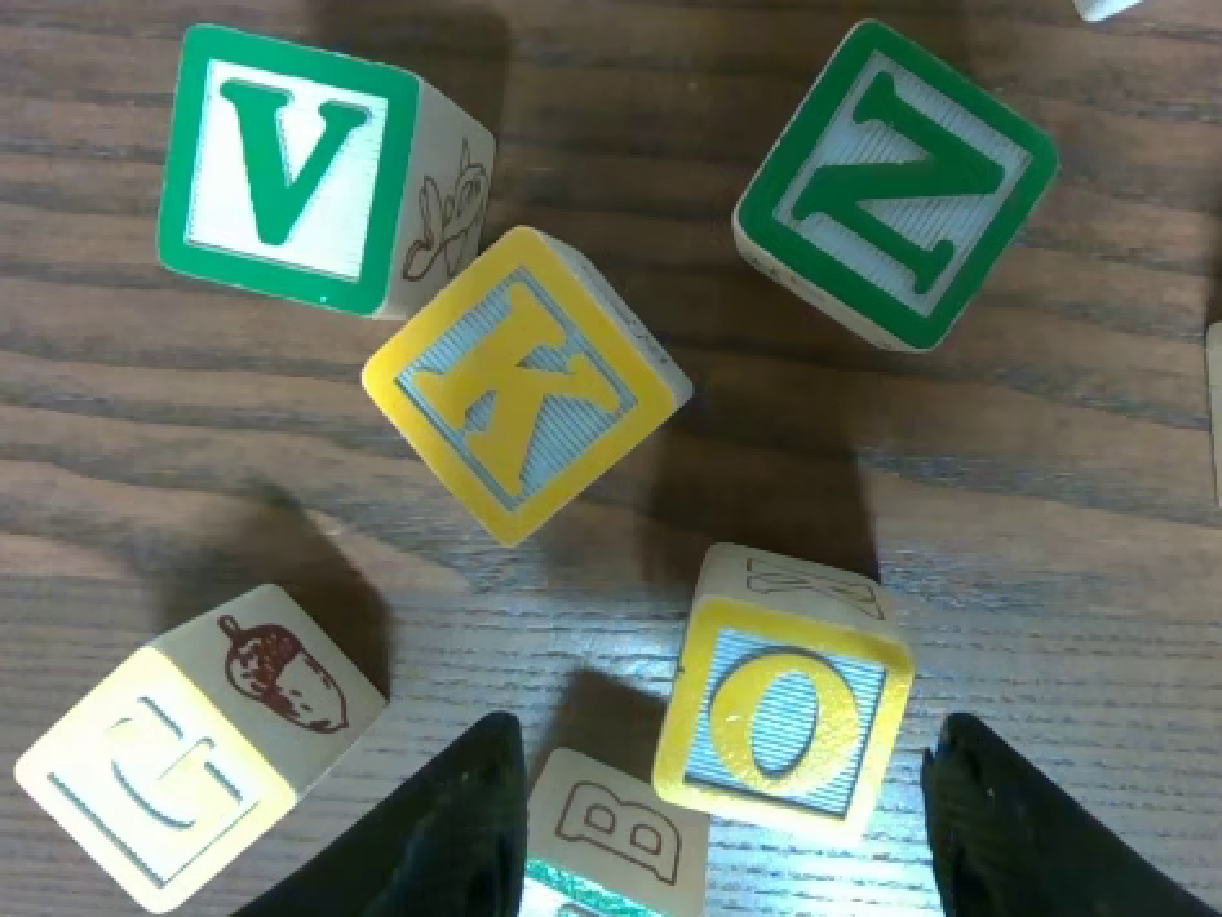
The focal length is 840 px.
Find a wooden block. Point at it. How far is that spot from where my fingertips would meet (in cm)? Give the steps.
Where the fingertips would meet: at (710, 763), depth: about 9.5 cm
Wooden block: at (525, 383), depth: about 10.5 cm
Forward = object depth - fingertip depth = 10.5 - 9.5 = 1.0 cm
Right of the fingertips: about -2.3 cm
Down from the fingertips: about -4.4 cm
Total distance = sqrt(forward^2 + right^2 + down^2) = sqrt(1.0^2 + (-2.3)^2 + (-4.4)^2) = 5.1 cm
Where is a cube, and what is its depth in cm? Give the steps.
Position in the image: (797, 662)
Opposite edges: (679, 668), (900, 722)
Size in the image = sqrt((900 - 679)^2 + (722 - 668)^2) = 228 px
Real size: about 3.0 cm
Distance = focal length * real size / size in the image = 840 * 3.0 / 228 = 11.1 cm
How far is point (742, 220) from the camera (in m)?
0.101
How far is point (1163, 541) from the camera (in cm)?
13.5
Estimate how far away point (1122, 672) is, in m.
0.139
